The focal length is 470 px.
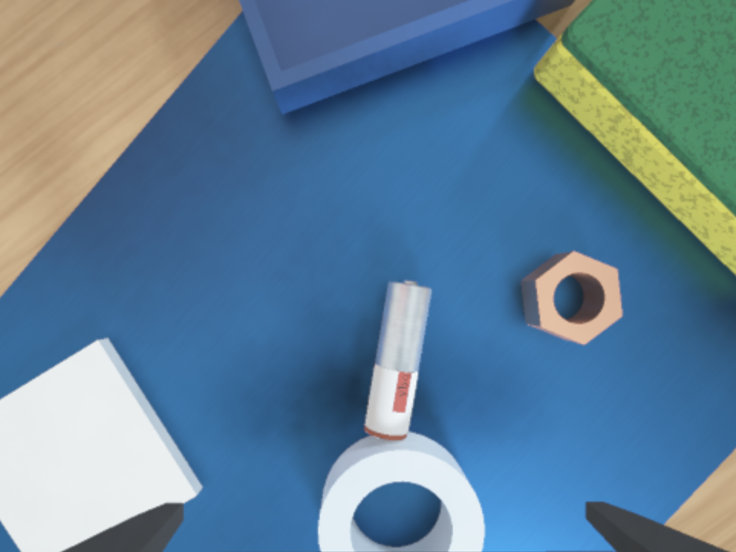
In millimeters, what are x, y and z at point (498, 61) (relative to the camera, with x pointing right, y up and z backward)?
(43, 71, -163)

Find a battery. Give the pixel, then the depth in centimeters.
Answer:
(397,360), 14.6 centimeters

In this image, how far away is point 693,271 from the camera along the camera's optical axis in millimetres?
164

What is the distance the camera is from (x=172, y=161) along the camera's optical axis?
15.9 centimetres

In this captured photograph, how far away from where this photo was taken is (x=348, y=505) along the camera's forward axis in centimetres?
14.0

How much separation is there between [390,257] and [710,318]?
112mm

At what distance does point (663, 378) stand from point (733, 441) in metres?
0.034

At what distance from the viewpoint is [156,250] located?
159 mm

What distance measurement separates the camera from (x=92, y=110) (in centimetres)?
15.9

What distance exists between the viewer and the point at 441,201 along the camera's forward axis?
6.37 inches

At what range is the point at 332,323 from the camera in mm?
160

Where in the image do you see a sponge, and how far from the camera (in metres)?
[724, 98], 0.137 metres

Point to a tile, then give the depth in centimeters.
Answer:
[72, 454], 15.0 centimeters

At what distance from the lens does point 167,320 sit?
158mm

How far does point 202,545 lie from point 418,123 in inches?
6.46

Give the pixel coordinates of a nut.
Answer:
[594, 301]

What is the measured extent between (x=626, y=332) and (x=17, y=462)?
211 mm

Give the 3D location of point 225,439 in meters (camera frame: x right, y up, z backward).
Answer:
(-0.050, -0.057, -0.158)
